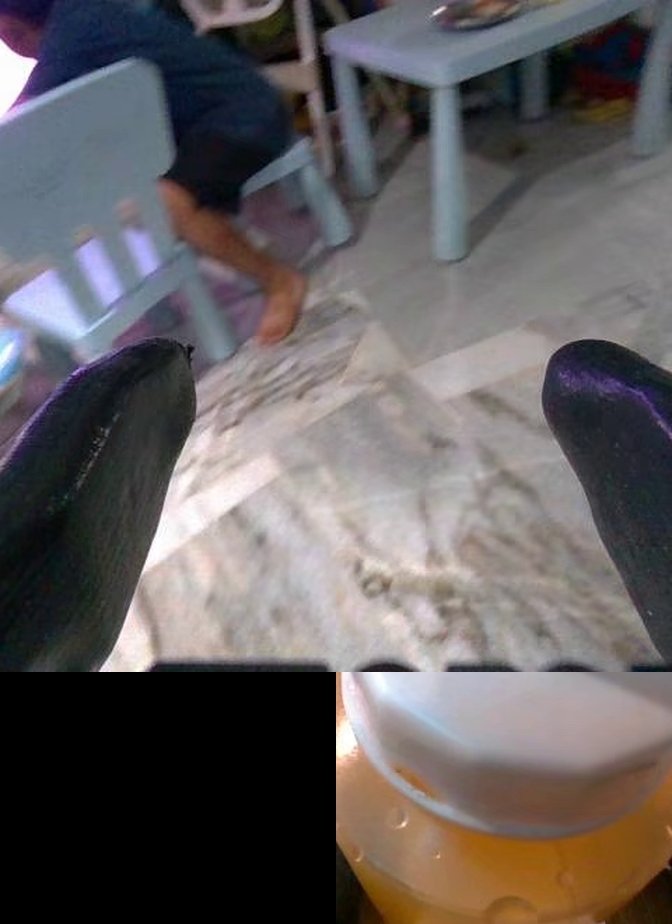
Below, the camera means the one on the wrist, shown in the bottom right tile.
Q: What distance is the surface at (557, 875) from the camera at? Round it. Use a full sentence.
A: By my estimate, the surface at (557, 875) is 0.06 m from the camera.
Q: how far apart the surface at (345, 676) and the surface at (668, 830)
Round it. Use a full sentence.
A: The segment joining the surface at (345, 676) and the surface at (668, 830) has a length of 0.04 m.
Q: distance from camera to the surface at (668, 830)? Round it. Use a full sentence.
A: Along the camera's viewing axis, the surface at (668, 830) is 0.06 m out.
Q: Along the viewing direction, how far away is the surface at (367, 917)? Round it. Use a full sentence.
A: The surface at (367, 917) sits 0.07 m from the camera.
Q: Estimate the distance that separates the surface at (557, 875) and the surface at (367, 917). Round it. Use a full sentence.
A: A straight line from the surface at (557, 875) to the surface at (367, 917) would be 0.03 m long.
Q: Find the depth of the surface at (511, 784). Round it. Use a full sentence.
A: Along the camera's viewing axis, the surface at (511, 784) is 0.05 m out.
